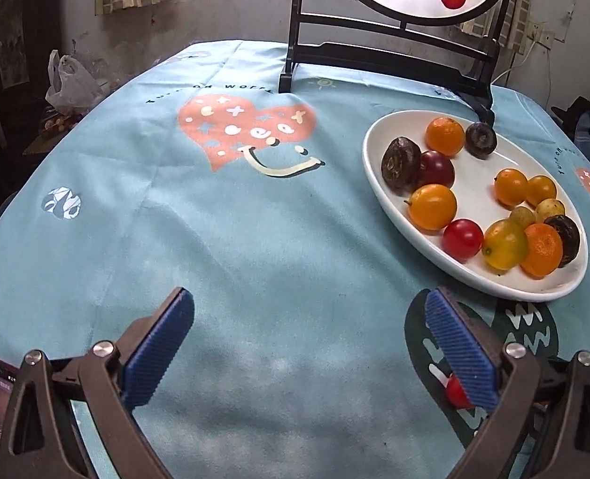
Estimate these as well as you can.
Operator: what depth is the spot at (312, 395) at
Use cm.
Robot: 14.1
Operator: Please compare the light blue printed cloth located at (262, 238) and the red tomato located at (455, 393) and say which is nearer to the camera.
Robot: red tomato
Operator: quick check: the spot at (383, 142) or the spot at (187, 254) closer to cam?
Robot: spot at (187, 254)
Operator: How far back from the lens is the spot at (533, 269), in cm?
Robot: 17.3
